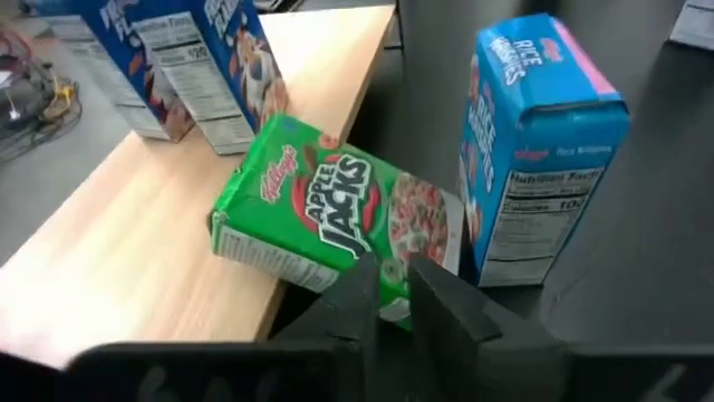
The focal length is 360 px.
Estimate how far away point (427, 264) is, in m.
0.10
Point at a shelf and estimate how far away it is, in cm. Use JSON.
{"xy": [145, 241], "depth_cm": 23.2}
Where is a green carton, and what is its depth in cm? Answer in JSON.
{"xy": [336, 218], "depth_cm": 16.8}
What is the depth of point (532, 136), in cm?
12.3
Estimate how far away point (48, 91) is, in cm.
250.0
